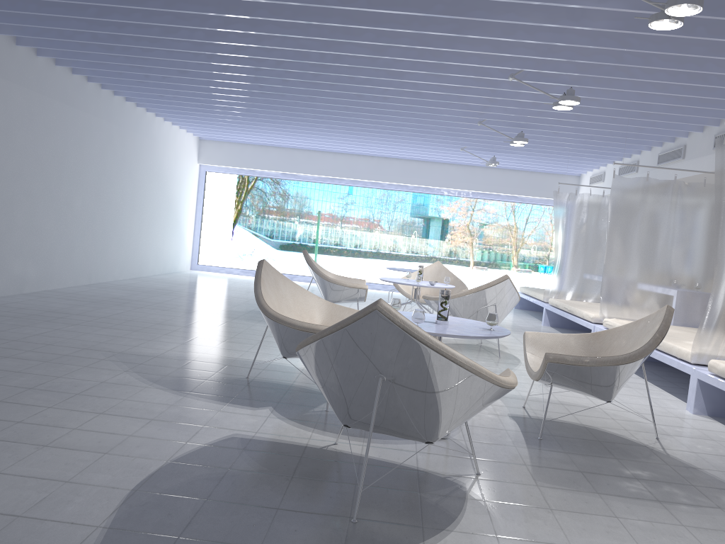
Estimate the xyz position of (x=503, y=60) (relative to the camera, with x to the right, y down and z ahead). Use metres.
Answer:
(1.15, -1.73, 5.13)

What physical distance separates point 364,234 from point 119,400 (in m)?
10.3

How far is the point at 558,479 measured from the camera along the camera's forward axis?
273 centimetres

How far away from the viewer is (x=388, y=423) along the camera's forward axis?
2.36 metres

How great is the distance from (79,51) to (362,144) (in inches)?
203

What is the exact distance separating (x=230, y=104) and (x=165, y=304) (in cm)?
283

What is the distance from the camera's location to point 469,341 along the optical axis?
6524mm

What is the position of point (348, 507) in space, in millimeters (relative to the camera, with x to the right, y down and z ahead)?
(-49, 836, 2231)

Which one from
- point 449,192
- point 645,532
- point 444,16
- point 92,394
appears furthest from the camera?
point 449,192

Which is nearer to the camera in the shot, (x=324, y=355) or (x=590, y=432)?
(x=324, y=355)

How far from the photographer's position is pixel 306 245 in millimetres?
13450

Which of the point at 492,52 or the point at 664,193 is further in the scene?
the point at 664,193

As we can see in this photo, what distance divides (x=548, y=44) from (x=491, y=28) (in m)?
0.59

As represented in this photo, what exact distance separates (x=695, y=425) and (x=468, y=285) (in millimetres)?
9372

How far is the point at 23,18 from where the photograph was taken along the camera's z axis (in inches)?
210

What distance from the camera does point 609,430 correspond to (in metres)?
3.62

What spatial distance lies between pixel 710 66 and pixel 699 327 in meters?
1.98

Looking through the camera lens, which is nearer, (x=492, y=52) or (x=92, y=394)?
(x=92, y=394)

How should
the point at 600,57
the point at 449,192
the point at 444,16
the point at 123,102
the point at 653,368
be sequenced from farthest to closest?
the point at 449,192 → the point at 123,102 → the point at 653,368 → the point at 600,57 → the point at 444,16

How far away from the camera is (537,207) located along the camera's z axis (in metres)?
13.1

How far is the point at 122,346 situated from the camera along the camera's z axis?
453 cm

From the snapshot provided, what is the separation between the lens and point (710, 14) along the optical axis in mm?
3683

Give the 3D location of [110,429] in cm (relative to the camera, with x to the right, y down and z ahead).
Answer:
(-111, 70, 277)
